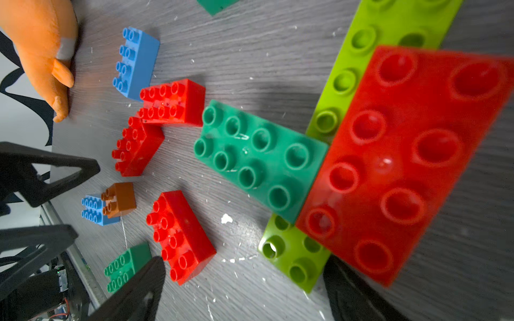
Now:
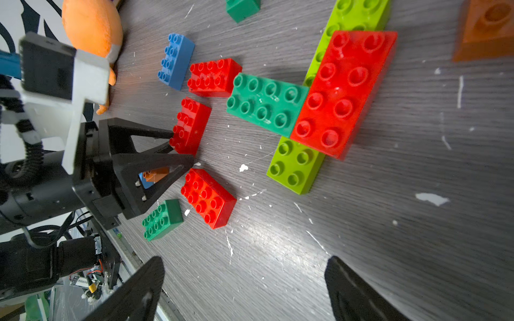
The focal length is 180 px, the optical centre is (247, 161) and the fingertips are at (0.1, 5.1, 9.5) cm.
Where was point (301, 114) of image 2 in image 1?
[316, 192]
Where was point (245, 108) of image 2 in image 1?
[222, 160]
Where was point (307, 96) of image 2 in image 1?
[326, 163]
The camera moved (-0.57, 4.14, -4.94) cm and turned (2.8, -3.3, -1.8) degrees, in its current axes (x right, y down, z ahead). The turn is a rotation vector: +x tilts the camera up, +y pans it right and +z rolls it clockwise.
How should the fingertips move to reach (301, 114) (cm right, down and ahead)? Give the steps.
Match in image 1: (316, 192)
Lens distortion: small
Corrected for the turn = (316, 192) rotated by (-2.8, 3.3, 1.8) degrees = (328, 204)
Disparity in y = 204 - 114 = 90 px
Pixels from centre = 204 - 161 = 43 px
Depth = (focal length * move down - pixels from centre * move ahead) / disparity = (180 * 4.14 - 43 * (-4.94)) / 90 = (745.2 - (-212.42)) / 90 = 957.62 / 90 = 10.6 cm
Right of the camera ≈ 3.2 cm
Down from the camera ≈ -2.6 cm
Offset = (right, down, depth) - fingertips = (3.2, -2.6, 10.6) - (0.1, 5.1, 9.5) = (3.1, -7.7, 1.1) cm
Between the fingers? no
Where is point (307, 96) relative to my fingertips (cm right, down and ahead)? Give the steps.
Match in image 1: (326, 163)
Lens distortion: small
Corrected for the turn = (326, 163) rotated by (-2.8, 3.3, 1.8) degrees = (339, 175)
Disparity in y = 175 - 96 = 79 px
Pixels from centre = 175 - 161 = 14 px
Depth = (focal length * move down - pixels from centre * move ahead) / disparity = (180 * 4.14 - 14 * (-4.94)) / 79 = (745.2 - (-69.16)) / 79 = 814.36 / 79 = 10.3 cm
Right of the camera ≈ 3.4 cm
Down from the camera ≈ -3.5 cm
Offset = (right, down, depth) - fingertips = (3.4, -3.5, 10.3) - (0.1, 5.1, 9.5) = (3.3, -8.6, 0.8) cm
Between the fingers? no
